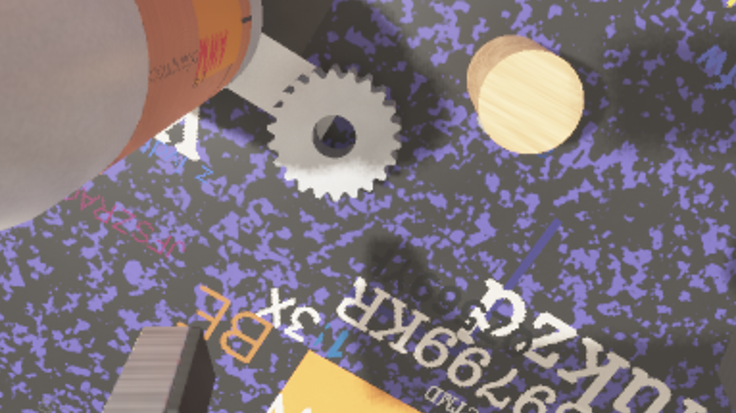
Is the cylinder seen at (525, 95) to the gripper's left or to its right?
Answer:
right
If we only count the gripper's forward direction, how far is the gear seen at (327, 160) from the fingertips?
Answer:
3.0 inches
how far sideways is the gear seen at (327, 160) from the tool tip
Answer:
1.3 inches to the left
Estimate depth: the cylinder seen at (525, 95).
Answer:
6.7 inches
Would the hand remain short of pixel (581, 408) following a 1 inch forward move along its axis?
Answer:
yes
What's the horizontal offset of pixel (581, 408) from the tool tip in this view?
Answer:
1.8 inches to the right
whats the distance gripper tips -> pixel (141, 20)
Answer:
3.1 inches
